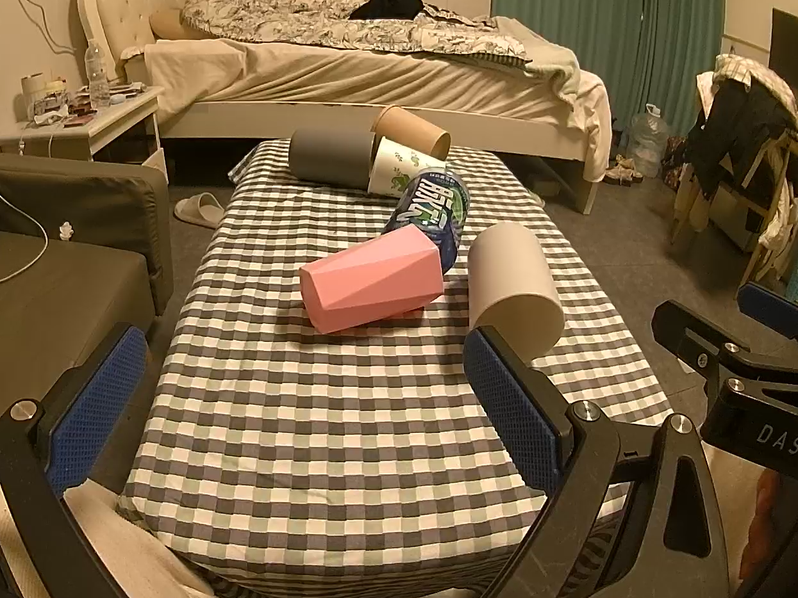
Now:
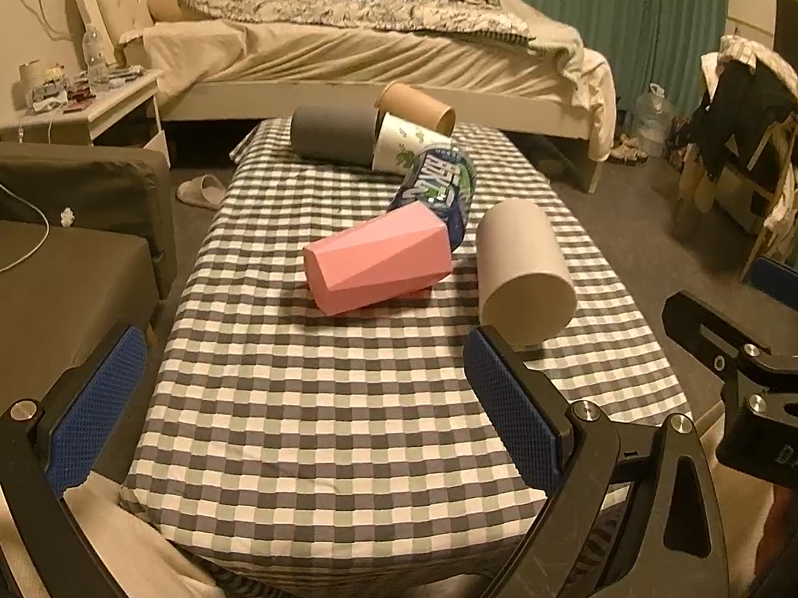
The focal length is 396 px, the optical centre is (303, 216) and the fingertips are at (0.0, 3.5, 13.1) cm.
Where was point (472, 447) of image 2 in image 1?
[461, 461]
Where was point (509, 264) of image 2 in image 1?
[499, 285]
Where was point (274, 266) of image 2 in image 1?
[270, 285]
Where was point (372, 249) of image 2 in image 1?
[367, 270]
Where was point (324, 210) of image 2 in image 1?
[320, 231]
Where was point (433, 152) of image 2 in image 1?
[427, 176]
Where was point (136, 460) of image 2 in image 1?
[134, 469]
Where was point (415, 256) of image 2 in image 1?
[408, 277]
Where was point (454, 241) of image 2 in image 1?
[446, 263]
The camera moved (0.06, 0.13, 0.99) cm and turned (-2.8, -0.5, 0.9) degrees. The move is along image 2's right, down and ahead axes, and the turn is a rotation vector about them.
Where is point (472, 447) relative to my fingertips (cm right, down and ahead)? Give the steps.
In image 1: (461, 461)
Lens distortion: too large to triangulate
Depth: about 18.3 cm
Right of the camera: about 9.7 cm
Down from the camera: about 13.2 cm
Offset = (right, down, depth) - fingertips = (9.7, 13.2, 18.3) - (0.0, 3.5, 13.1) = (9.7, 9.7, 5.2) cm
Between the fingers? no
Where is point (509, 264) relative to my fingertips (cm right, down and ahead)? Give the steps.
In image 1: (499, 285)
Lens distortion: too large to triangulate
Depth: about 22.8 cm
Right of the camera: about 13.2 cm
Down from the camera: about 3.0 cm
Offset = (right, down, depth) - fingertips = (13.2, 3.0, 22.8) - (0.0, 3.5, 13.1) = (13.2, -0.5, 9.7) cm
Between the fingers? no
